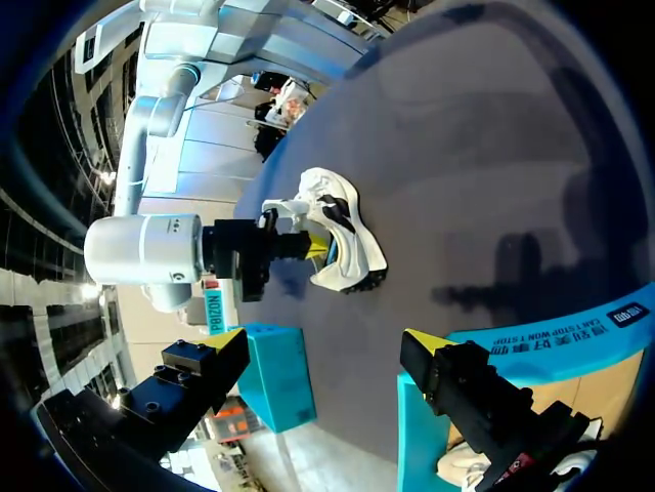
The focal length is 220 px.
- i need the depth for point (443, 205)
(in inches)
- About 10.9 in.
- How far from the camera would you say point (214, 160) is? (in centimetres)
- Point (214, 160) sits about 219.5 cm away.
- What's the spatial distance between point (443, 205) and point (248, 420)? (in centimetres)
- About 476.7 cm apart.
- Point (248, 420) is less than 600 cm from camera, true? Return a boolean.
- true
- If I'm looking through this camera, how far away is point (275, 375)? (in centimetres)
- Approximately 48.5 cm.
